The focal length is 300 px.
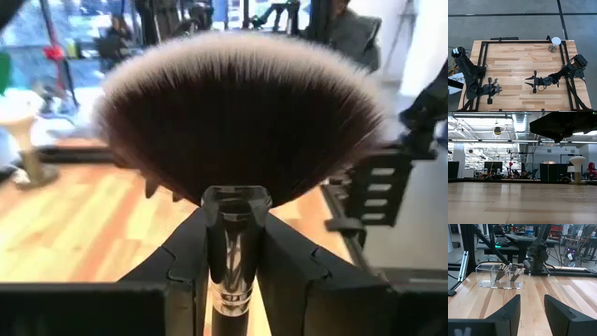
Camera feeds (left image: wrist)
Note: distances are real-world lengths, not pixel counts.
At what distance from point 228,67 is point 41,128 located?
4366 mm

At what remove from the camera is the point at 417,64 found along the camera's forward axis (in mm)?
3661

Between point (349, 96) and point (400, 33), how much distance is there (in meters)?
5.01

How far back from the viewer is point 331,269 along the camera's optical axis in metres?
0.07

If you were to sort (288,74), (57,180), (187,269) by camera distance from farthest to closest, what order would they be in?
(57,180)
(288,74)
(187,269)

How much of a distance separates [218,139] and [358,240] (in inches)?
18.62

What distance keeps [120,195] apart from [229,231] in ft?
1.94

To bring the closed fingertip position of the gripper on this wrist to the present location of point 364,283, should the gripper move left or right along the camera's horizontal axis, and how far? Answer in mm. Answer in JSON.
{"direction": "right", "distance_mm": 23}

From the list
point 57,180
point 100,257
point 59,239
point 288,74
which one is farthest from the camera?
point 57,180

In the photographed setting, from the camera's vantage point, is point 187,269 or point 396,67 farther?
point 396,67

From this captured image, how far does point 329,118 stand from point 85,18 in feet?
16.40

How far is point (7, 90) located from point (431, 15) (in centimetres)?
555.5

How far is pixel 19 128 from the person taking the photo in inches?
24.65

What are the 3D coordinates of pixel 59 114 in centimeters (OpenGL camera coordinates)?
(-228.1, 74.7, -405.4)

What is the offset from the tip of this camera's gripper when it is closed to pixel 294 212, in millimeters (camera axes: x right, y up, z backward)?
(124, -61, -449)

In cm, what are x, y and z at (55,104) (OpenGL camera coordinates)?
(-234.7, 89.0, -405.2)

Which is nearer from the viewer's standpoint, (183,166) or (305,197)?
(183,166)

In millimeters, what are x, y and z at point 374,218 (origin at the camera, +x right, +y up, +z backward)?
(377, -129, -786)

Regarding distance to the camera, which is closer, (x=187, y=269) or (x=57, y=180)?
(x=187, y=269)

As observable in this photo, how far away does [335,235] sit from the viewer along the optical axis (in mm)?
498

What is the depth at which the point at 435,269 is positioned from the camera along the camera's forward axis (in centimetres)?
162.1

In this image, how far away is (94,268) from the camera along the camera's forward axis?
1.434 ft

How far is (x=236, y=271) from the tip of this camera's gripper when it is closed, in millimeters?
24

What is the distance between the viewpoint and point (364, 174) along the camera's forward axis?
29.02 inches

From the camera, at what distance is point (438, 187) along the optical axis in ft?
7.76

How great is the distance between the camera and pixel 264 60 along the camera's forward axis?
83 mm

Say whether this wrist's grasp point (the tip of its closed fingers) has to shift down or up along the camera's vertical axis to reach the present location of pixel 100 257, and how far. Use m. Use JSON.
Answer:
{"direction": "down", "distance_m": 0.120}
